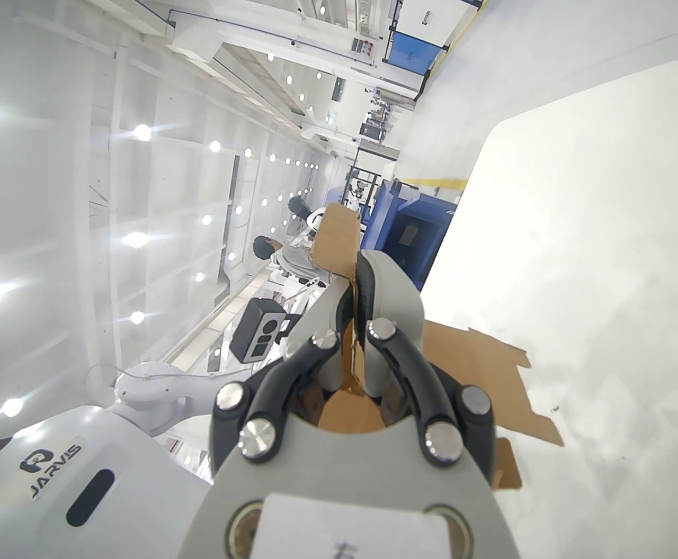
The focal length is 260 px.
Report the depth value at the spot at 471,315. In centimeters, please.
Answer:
Roughly 46.6 cm
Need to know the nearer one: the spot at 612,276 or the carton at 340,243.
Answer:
The carton at 340,243
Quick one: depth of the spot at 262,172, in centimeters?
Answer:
Roughly 645.8 cm
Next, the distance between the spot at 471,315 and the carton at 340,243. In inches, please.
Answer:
Roughly 16.5 in
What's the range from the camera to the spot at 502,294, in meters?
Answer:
Roughly 0.405 m
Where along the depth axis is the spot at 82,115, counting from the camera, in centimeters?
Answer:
Roughly 257.6 cm
